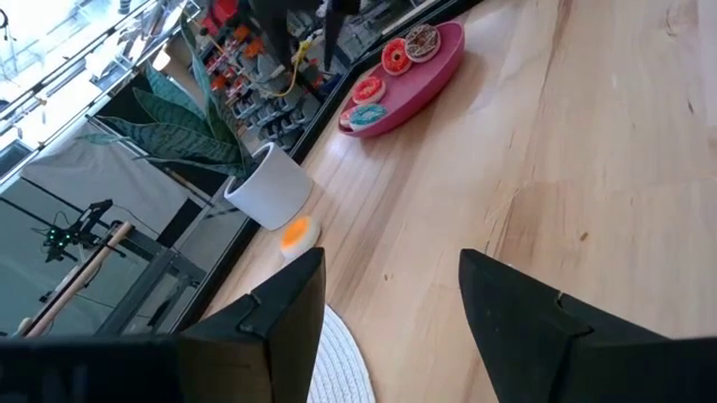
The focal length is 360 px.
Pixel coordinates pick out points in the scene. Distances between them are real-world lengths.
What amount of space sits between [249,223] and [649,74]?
1.520ft

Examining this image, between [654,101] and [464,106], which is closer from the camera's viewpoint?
[654,101]

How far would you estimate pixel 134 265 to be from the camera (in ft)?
8.38

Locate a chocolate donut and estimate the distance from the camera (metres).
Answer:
(422, 44), 0.480 metres

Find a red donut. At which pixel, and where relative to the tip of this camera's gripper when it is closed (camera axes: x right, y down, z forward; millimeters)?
[394,56], offset (38, -232, 409)

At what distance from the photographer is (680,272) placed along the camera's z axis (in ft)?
0.48

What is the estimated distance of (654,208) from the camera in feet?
0.56

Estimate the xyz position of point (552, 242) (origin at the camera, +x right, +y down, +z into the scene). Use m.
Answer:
(0.103, 0.020, 0.195)

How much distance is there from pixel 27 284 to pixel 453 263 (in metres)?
4.26

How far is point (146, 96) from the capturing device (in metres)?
0.38

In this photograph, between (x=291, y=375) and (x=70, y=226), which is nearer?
(x=291, y=375)

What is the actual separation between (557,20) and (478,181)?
198 millimetres

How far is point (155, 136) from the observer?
37.5 cm

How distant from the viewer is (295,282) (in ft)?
0.27

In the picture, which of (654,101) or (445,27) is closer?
(654,101)

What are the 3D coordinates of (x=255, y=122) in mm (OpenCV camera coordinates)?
(-948, -743, 3252)

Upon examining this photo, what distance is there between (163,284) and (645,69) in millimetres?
2872

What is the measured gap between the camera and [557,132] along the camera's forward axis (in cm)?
24.5

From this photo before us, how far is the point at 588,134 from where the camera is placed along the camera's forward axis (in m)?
0.23
